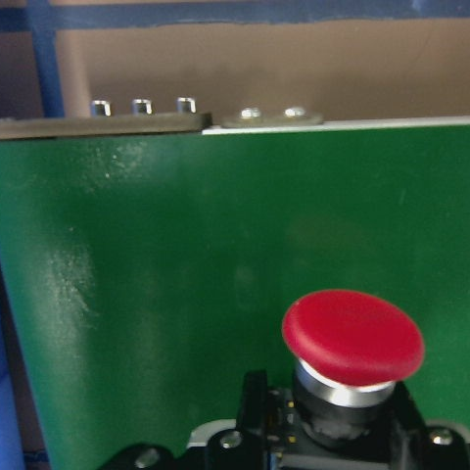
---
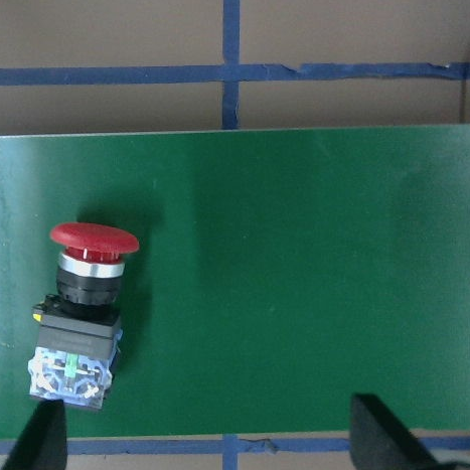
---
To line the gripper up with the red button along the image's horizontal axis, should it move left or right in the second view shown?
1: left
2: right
1
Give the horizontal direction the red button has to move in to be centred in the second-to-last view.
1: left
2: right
1
